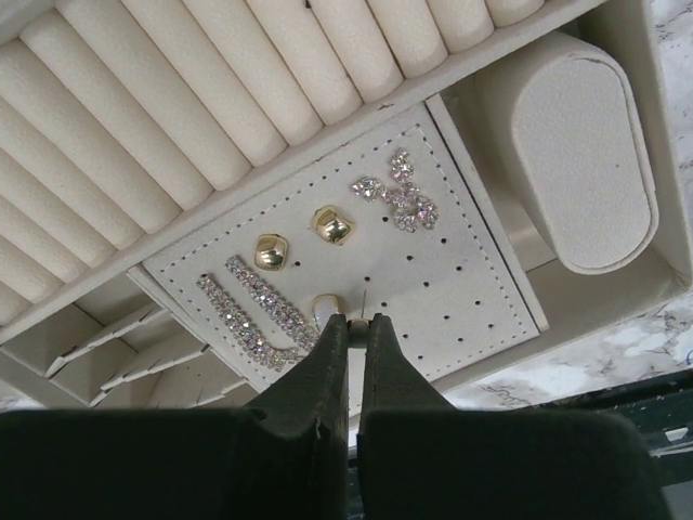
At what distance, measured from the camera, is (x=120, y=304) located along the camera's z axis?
0.203m

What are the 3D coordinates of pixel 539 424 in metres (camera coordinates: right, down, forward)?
(0.014, 0.012, 0.032)

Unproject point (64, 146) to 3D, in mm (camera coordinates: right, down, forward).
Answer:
(-78, -32, 137)

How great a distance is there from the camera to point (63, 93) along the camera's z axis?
0.131 m

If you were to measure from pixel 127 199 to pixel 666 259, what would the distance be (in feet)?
0.580

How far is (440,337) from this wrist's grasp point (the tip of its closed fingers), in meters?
0.035

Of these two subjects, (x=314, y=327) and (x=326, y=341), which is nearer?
(x=326, y=341)

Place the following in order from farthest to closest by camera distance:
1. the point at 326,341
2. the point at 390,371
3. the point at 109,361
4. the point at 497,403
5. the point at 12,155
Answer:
the point at 497,403 > the point at 109,361 > the point at 12,155 > the point at 326,341 > the point at 390,371

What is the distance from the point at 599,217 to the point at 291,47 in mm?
98

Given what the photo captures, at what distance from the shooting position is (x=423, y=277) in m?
0.155

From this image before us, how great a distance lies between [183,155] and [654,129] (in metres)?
0.132

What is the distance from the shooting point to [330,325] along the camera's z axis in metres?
0.130

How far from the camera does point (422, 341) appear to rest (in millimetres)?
169

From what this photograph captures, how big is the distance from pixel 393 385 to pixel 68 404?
5.94 inches

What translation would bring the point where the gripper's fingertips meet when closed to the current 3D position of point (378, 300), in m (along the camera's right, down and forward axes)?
(0.006, -0.007, 0.011)

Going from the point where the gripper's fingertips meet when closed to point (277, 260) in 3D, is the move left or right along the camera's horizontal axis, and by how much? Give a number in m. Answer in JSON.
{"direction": "left", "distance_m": 0.027}

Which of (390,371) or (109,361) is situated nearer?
(390,371)

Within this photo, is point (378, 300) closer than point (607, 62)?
No

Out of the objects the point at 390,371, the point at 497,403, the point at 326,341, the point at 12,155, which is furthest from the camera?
the point at 497,403

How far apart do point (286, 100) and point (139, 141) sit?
44 millimetres

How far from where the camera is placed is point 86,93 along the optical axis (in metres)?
0.130

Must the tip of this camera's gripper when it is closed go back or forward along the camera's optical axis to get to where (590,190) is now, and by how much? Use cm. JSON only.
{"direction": "back", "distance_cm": 2.2}

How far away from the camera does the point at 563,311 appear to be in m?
0.166

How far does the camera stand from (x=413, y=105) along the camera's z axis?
12.3 cm

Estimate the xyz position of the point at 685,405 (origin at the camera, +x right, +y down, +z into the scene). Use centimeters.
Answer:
(24.7, 10.6, 31.7)

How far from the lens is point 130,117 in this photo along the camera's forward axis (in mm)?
134

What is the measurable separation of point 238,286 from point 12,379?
0.286 feet
